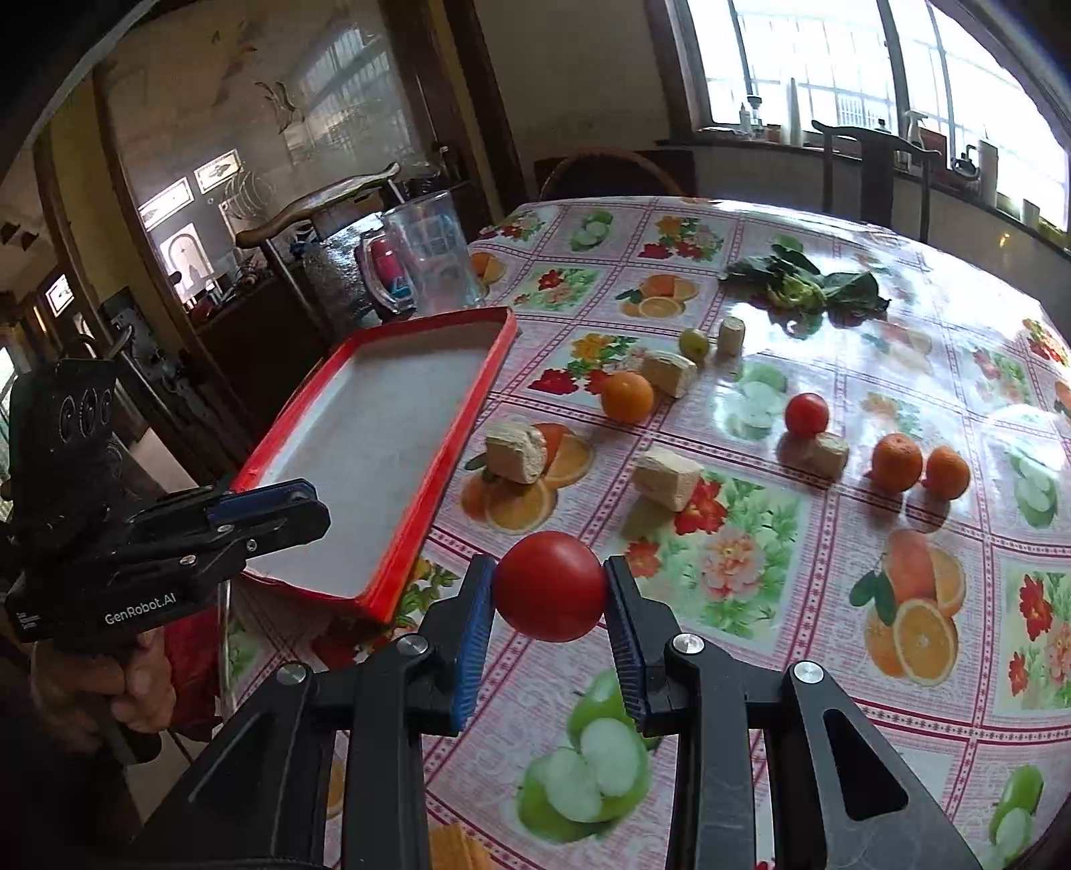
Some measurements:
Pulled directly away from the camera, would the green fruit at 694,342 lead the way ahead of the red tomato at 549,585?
yes
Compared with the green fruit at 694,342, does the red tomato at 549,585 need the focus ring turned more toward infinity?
no
